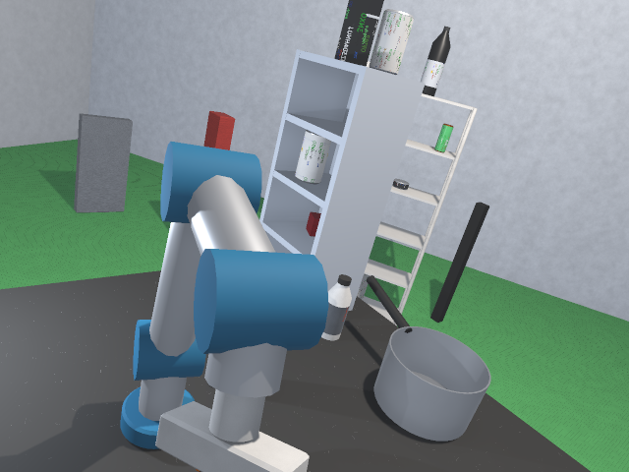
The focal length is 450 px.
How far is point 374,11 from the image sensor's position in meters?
0.930

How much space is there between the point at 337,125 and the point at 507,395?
171.5 cm

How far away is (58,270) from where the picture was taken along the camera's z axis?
218.4 cm

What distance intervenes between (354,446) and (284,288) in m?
0.531

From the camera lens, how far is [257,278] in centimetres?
33.9

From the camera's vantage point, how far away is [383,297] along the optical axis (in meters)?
1.014

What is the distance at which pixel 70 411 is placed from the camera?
68.6 cm

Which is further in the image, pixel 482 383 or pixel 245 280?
pixel 482 383

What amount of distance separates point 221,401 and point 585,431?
89.12 inches

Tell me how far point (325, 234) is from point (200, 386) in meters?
0.410

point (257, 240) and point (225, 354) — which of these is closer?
point (225, 354)

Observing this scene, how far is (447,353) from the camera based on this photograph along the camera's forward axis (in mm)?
962

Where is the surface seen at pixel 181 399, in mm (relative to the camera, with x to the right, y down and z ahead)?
(-203, 250, 684)

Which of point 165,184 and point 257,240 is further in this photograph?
point 165,184

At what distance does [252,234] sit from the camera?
0.392 metres

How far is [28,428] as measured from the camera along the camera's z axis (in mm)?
644

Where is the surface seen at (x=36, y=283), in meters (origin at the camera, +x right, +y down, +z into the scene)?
(-1.268, 0.218, 2.048)
